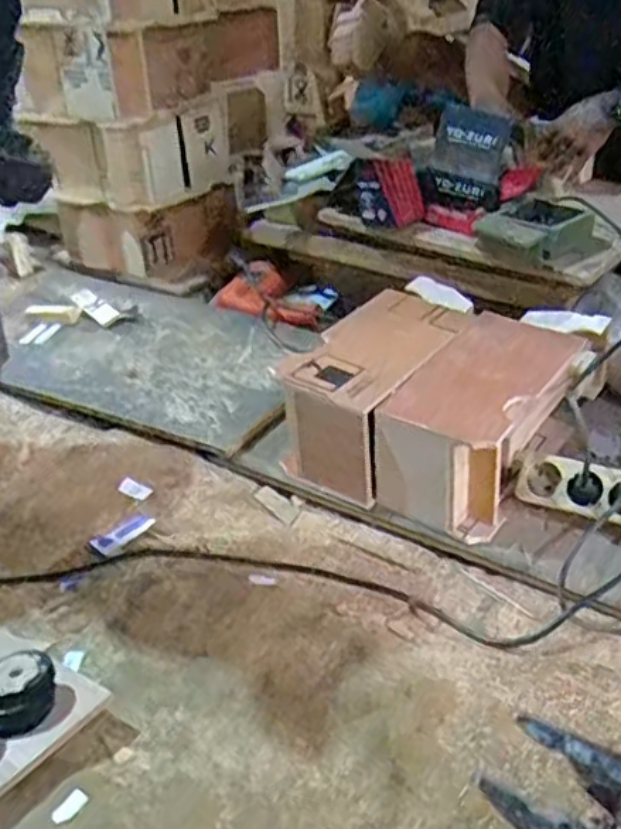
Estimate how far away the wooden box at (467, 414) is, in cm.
91.7
